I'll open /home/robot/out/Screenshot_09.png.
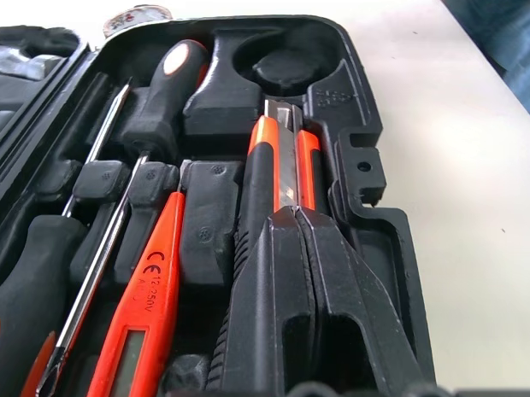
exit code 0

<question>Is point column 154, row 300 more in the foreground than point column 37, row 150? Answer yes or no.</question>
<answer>yes</answer>
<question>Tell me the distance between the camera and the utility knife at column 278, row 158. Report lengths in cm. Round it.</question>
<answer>12</answer>
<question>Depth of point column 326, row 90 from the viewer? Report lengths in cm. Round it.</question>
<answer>16</answer>
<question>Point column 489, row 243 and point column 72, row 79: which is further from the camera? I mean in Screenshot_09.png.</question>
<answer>point column 72, row 79</answer>
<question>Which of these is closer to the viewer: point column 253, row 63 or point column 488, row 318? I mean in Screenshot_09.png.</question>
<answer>point column 488, row 318</answer>
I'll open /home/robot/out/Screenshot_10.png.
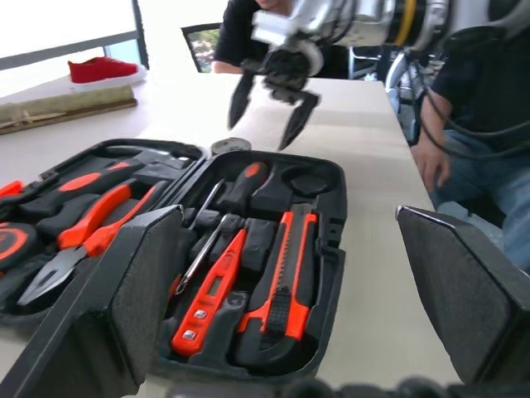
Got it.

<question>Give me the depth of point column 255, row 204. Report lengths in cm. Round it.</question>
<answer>29</answer>
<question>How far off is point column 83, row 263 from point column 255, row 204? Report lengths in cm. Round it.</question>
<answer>14</answer>
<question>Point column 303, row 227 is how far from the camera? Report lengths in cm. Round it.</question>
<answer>26</answer>
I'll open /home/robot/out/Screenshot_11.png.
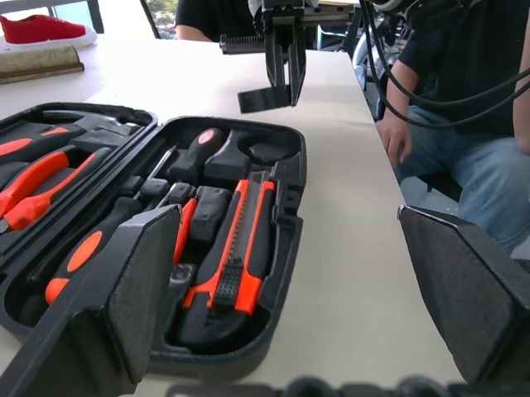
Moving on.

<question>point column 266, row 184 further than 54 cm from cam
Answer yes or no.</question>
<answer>no</answer>
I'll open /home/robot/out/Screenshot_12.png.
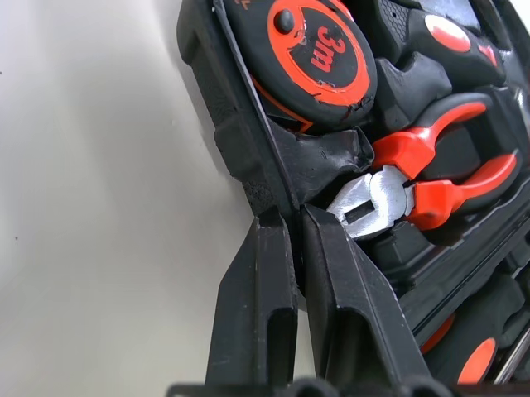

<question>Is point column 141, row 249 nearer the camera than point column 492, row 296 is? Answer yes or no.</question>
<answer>yes</answer>
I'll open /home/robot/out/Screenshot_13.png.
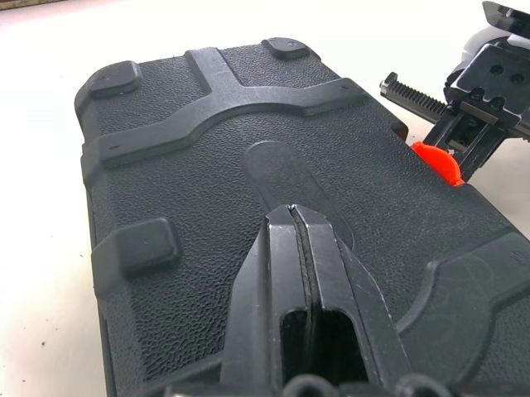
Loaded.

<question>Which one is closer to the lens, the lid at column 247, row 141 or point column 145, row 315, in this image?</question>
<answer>point column 145, row 315</answer>
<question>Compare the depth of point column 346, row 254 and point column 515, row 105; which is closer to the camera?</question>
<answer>point column 346, row 254</answer>
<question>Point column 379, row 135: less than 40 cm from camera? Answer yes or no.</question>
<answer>yes</answer>
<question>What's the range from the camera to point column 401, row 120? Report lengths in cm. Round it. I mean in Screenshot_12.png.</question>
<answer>13</answer>
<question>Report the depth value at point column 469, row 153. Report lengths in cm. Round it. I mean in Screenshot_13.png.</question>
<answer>16</answer>
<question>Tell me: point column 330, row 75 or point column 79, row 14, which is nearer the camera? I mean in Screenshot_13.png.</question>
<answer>point column 330, row 75</answer>
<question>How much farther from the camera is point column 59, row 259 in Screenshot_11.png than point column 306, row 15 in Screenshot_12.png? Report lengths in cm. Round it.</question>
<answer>8</answer>
